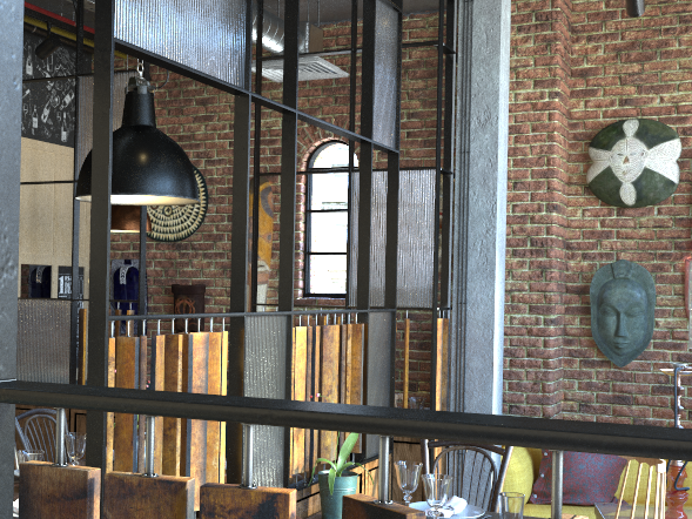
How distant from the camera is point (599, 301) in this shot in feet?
20.7

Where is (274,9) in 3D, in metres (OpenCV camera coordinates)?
(-0.48, -1.62, 6.77)

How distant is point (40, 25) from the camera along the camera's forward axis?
6.72 metres

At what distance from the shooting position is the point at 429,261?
4.95 meters

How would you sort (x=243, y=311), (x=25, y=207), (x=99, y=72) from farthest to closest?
1. (x=25, y=207)
2. (x=243, y=311)
3. (x=99, y=72)

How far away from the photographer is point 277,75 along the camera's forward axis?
21.9 feet

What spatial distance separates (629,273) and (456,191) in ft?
5.24

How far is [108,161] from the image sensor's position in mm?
2417

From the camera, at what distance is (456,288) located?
5.15m

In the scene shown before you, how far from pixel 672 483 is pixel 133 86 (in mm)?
2870

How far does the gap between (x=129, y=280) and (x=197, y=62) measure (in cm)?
483

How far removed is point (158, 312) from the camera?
7.52m

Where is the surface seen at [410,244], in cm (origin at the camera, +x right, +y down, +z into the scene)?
(30, -7, 499)

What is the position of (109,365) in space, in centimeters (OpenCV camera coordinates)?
(-57, 26, 244)

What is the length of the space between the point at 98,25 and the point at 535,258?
4145 mm

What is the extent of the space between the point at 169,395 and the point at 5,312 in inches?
6.1

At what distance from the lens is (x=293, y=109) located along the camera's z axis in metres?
3.40

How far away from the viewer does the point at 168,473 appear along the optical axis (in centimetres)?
272

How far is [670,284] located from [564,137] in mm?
1060

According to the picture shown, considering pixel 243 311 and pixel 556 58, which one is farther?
pixel 556 58

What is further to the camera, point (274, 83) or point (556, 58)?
point (274, 83)

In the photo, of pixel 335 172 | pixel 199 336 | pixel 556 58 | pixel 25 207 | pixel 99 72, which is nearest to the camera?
pixel 99 72

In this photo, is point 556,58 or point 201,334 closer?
point 201,334
